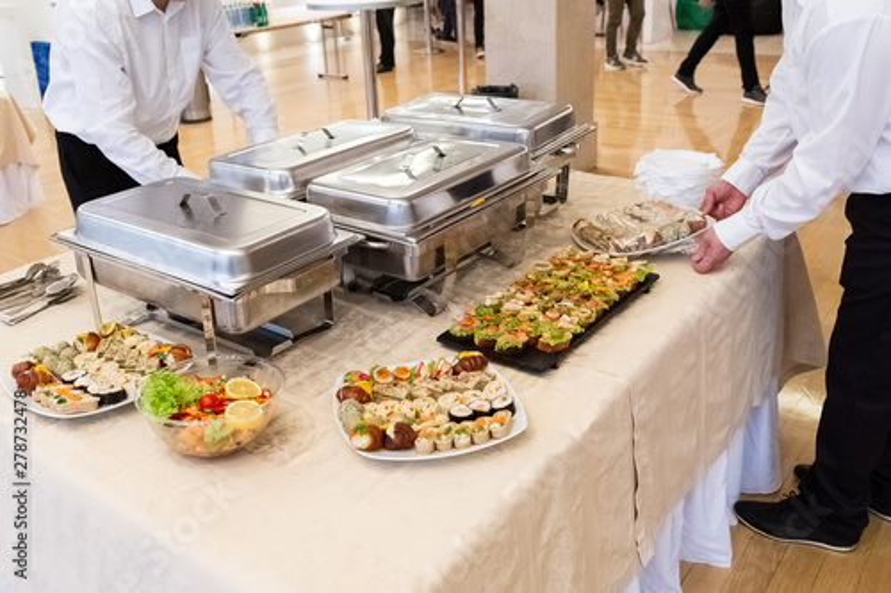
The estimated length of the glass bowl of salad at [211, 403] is 0.27 m.
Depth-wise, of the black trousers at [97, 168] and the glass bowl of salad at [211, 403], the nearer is the glass bowl of salad.
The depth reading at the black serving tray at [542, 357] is 2.72 m.
